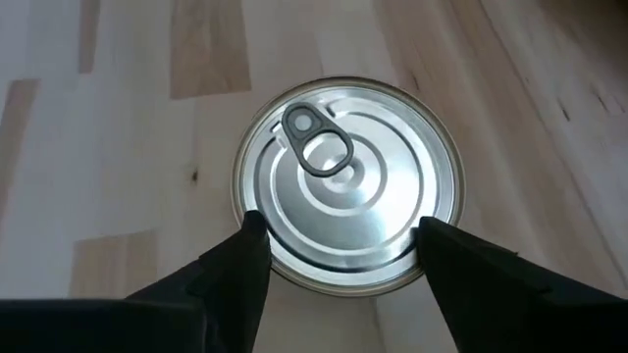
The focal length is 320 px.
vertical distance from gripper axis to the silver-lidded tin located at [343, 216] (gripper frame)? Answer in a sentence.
To line the gripper up with the silver-lidded tin located at [343, 216] in its own frame, it must move 7 mm up.
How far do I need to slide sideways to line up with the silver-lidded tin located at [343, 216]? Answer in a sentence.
Lining my fingers up with the silver-lidded tin located at [343, 216] takes a sideways move of 3 mm to the left.
